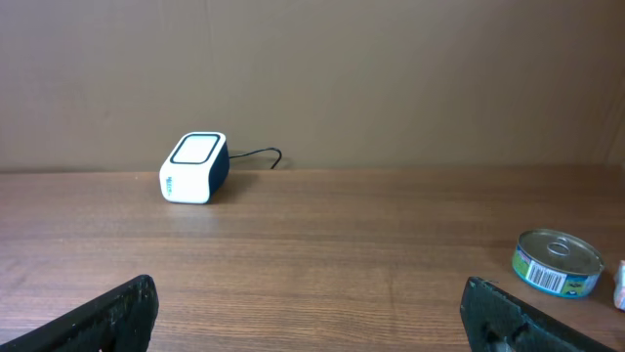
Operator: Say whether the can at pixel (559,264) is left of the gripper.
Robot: no
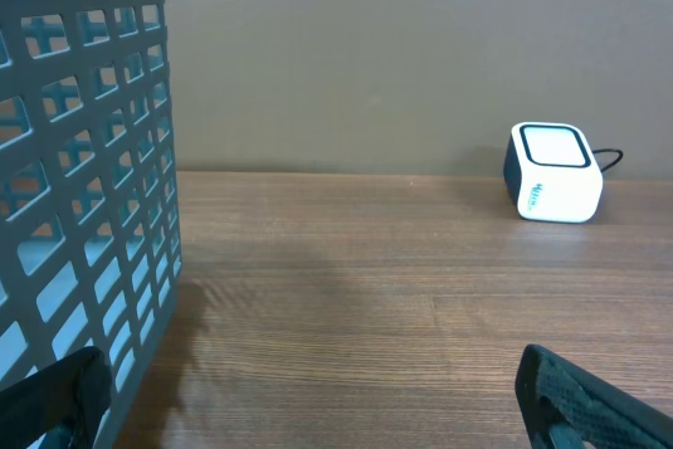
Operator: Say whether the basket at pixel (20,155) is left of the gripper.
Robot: yes
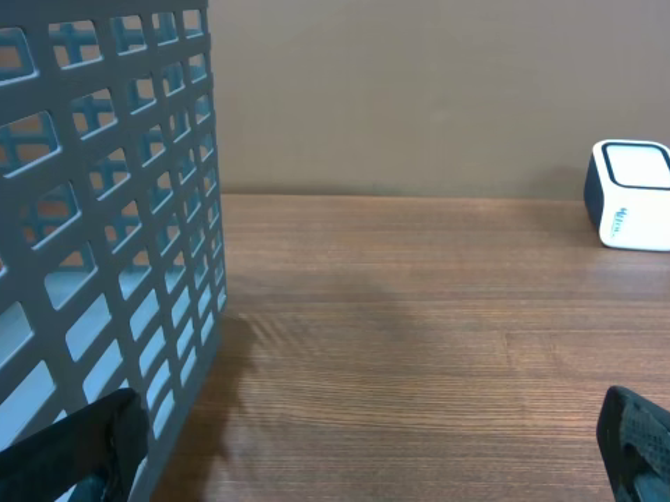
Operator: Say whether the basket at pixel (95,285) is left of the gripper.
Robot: yes
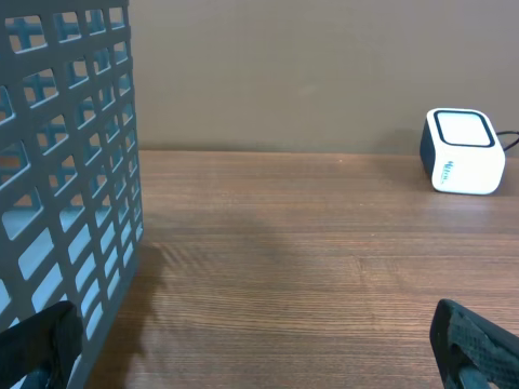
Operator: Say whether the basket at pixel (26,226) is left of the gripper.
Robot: yes
